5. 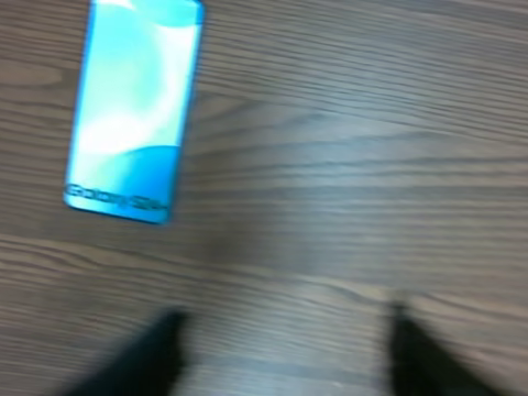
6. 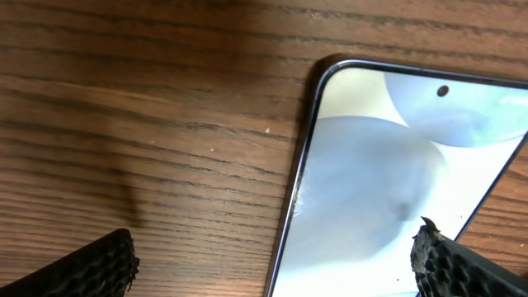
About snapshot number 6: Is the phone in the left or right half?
right

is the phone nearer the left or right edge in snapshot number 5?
left

